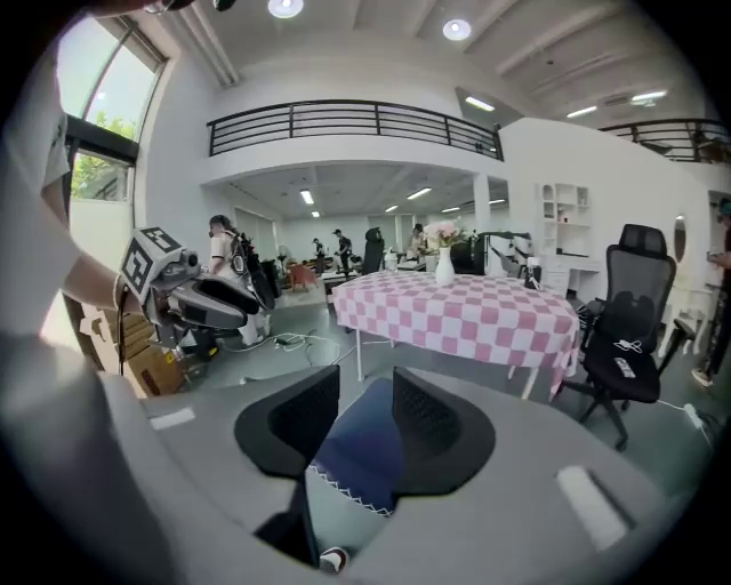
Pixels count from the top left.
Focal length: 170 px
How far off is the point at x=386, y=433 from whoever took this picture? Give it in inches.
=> The point at x=386, y=433 appears at a camera distance of 17.3 inches.
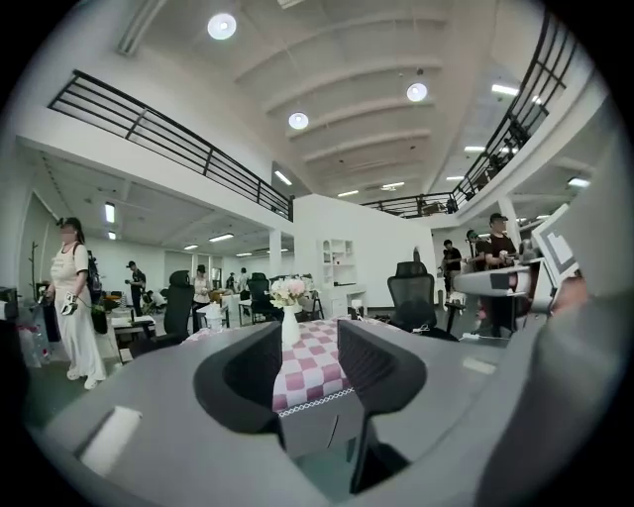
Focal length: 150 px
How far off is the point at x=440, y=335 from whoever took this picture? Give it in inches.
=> The point at x=440, y=335 appears at a camera distance of 39.0 inches.
